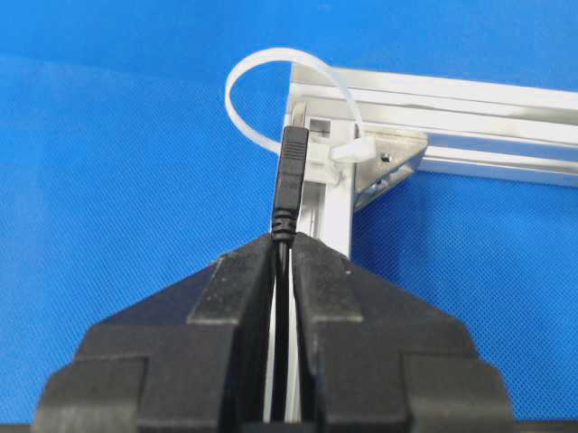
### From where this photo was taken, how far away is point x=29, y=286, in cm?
Approximately 21.8cm.

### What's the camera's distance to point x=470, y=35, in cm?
Approximately 28.5cm.

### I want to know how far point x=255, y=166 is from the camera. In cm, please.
Approximately 24.6cm.

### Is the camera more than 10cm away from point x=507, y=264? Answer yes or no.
Yes.

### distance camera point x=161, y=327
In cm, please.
Approximately 9.4cm.

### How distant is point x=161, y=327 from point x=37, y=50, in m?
Approximately 0.222m.

